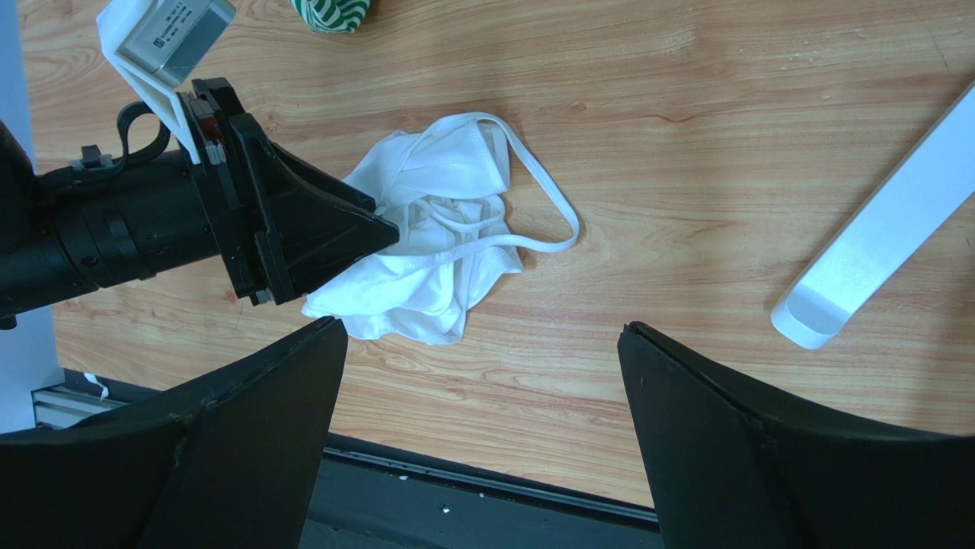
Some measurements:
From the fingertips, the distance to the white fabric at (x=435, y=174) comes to 0.20 meters.
